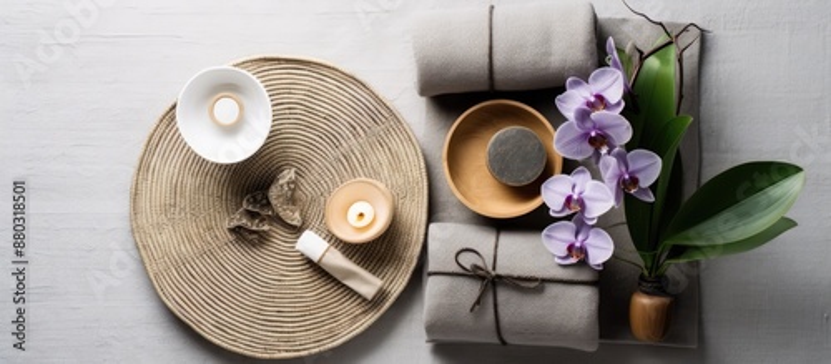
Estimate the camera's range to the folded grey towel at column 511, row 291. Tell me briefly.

Estimated at 5.5ft.

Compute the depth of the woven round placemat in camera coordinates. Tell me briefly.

Close to 5.8ft.

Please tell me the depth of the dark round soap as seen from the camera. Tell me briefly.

5.5ft, roughly.

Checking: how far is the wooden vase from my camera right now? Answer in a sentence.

Its depth is about 5.4ft.

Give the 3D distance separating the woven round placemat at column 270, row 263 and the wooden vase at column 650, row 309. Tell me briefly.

roughly 1.6ft

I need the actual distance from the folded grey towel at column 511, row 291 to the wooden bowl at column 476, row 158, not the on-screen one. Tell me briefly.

Somewhere around 0.6ft.

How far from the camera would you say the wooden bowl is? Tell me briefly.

5.7ft from the camera.

